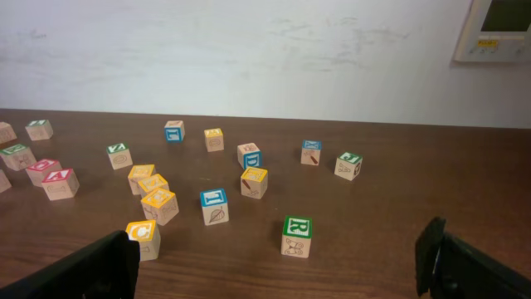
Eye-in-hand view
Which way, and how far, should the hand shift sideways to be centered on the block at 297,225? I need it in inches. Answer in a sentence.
Measured sideways from the fingers, the position of the block at 297,225 is 1.4 in to the right.
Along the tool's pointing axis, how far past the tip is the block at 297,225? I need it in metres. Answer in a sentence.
The block at 297,225 lies ahead of the gripper tips, along the gripper axis, by 0.161 m.
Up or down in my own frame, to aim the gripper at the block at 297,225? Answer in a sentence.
In the tool frame, pointing straight at the block at 297,225 requires the gripper to move down.
